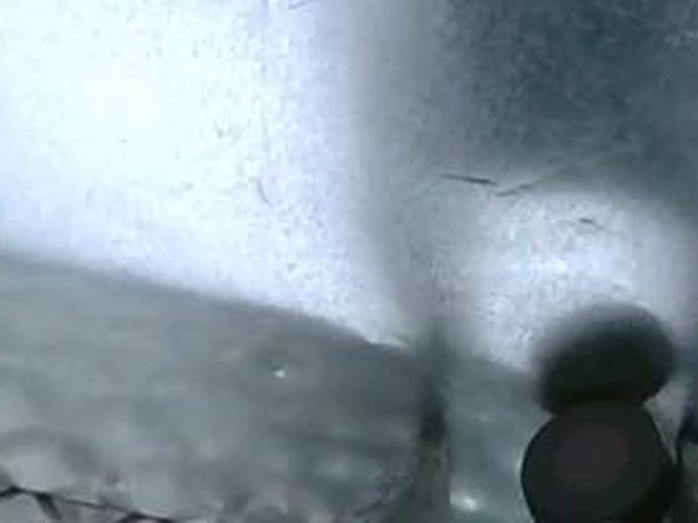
does the point at (299, 142) sit further than 0.2 meters away from the lens
No
What margin of depth does the point at (474, 430) have over the point at (522, 155) (m)?
0.029 meters
At what distance from the camera does the point at (587, 266) appear (m)?
0.127 meters
how far away is the point at (479, 233) from the camera in this shot
Measure in m.
0.127 meters
Guess how far the point at (223, 6) is from the lens. Measure in m.
0.114 meters
camera to the point at (51, 82) distance pls
Measure in m.
0.124 meters
